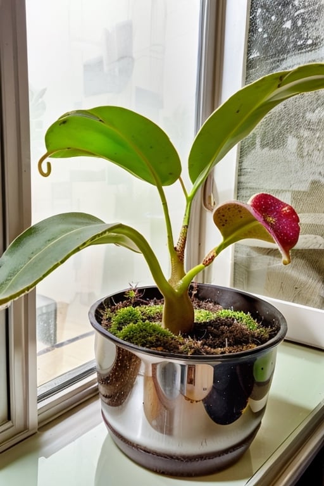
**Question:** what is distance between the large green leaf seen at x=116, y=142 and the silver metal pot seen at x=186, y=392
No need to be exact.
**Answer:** 0.20m

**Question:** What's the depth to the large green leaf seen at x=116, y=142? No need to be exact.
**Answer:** 0.43m

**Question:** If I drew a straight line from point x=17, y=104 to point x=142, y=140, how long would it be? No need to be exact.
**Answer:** 0.10m

